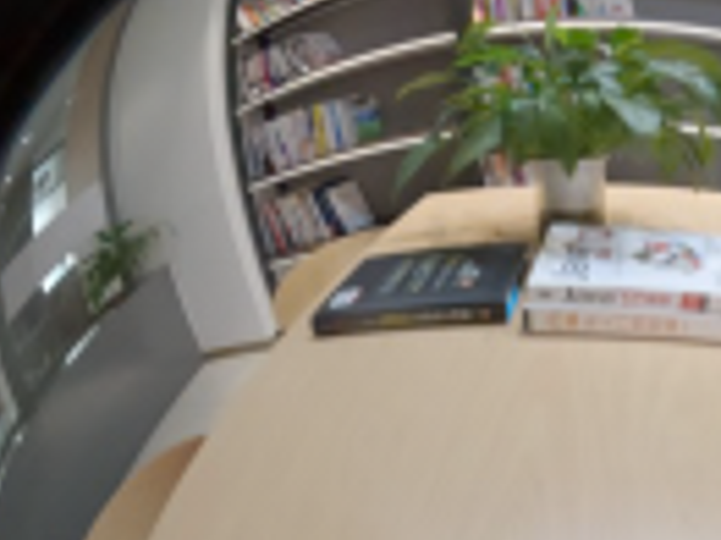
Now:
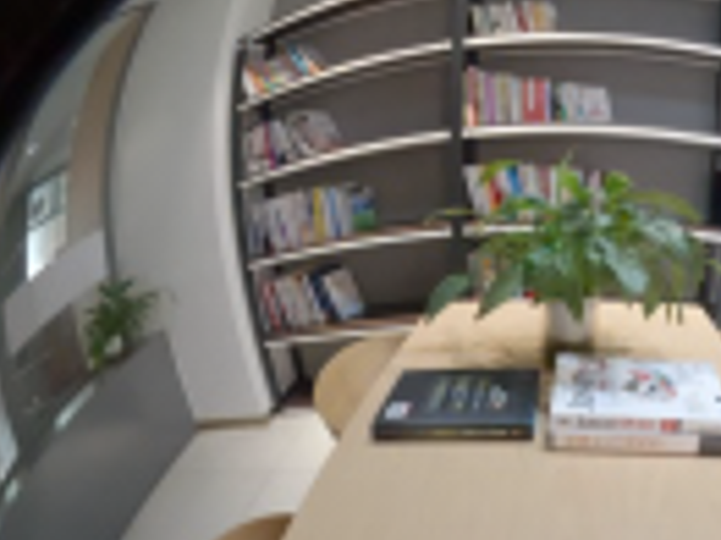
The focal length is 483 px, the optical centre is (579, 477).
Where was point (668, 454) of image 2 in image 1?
[690, 341]
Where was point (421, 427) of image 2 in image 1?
[368, 314]
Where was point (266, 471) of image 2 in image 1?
hidden
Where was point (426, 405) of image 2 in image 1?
[379, 288]
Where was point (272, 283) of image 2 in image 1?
[275, 204]
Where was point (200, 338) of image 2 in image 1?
[203, 267]
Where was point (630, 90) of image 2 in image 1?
out of view
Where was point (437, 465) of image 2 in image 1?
[379, 359]
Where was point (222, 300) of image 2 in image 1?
[223, 225]
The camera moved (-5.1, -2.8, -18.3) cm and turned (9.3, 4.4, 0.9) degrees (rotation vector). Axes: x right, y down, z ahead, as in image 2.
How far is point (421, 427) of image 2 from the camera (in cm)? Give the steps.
In image 1: (368, 314)
Lens distortion: too large to triangulate
Depth by eye ~ 67.4 cm
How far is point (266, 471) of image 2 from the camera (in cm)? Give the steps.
In image 1: hidden, so can't triangulate
Depth by eye ~ 186.8 cm
